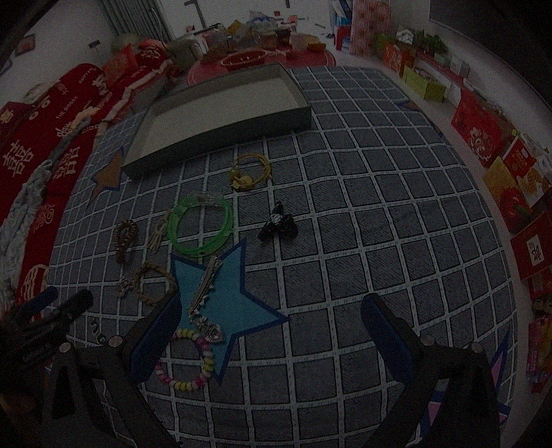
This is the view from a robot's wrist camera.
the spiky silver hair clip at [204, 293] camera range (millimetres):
186
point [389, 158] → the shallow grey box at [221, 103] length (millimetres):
297
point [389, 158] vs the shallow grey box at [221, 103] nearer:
point [389, 158]
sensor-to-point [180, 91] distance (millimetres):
339
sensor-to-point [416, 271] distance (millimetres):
165
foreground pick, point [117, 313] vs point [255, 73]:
point [117, 313]
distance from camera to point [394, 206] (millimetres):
196
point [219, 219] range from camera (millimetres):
221
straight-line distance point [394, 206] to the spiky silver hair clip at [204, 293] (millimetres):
211
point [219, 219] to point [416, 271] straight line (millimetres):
208
